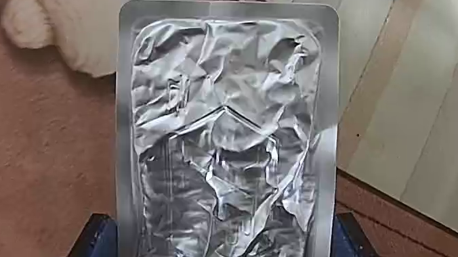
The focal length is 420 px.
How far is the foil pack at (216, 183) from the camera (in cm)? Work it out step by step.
True size ≈ 8.6 cm
Endpoints: (116, 180), (334, 187)
Size in the image = sqrt((334 - 116)^2 + (187 - 180)^2) = 218 px
Depth = focal length * true size / size in the image = 420 * 8.6 / 218 = 16.6 cm
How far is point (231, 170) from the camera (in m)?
0.159
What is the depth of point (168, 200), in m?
0.158
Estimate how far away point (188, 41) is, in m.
0.165
